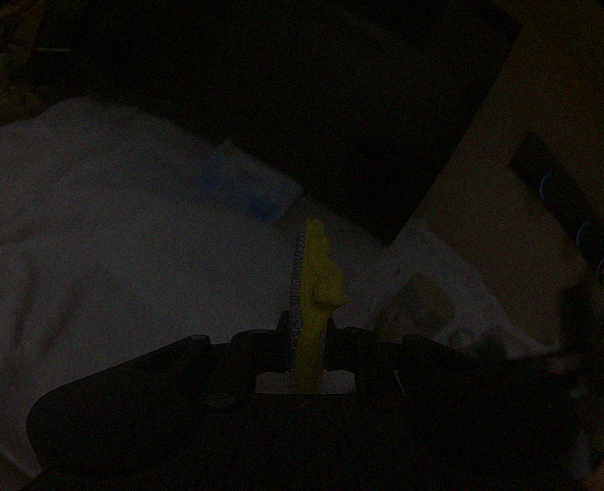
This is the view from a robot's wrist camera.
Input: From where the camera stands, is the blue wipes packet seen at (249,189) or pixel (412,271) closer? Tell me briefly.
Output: Looks like the blue wipes packet seen at (249,189).
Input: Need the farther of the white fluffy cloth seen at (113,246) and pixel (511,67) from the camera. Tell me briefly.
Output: Looks like pixel (511,67).
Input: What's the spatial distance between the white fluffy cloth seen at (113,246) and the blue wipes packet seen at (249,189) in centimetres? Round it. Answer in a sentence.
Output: It comes to 19 centimeters.
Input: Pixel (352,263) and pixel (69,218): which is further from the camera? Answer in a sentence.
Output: Pixel (352,263) is the more distant one.
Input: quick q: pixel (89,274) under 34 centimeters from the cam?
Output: Yep
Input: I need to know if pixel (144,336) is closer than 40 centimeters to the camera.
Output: Yep
